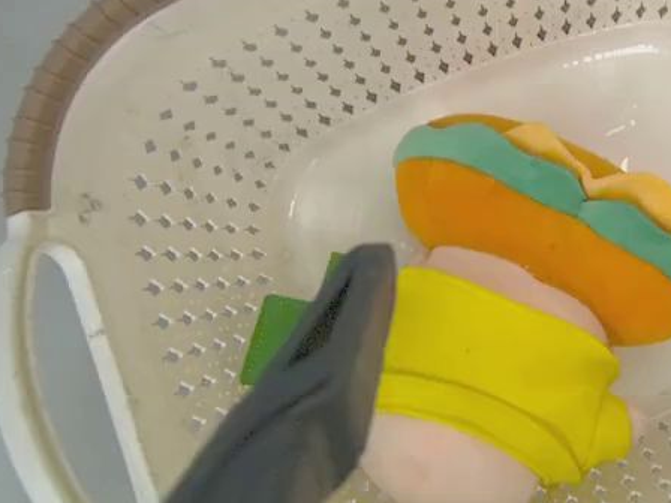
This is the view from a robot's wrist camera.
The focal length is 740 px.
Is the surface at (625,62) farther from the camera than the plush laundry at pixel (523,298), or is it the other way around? the surface at (625,62)
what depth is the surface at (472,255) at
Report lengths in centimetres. about 28.3 centimetres
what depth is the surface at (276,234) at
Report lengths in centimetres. about 38.4 centimetres
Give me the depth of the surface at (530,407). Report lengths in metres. about 0.258 metres
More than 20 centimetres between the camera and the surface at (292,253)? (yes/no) yes
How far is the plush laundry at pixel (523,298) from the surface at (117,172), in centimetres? about 15.0 centimetres
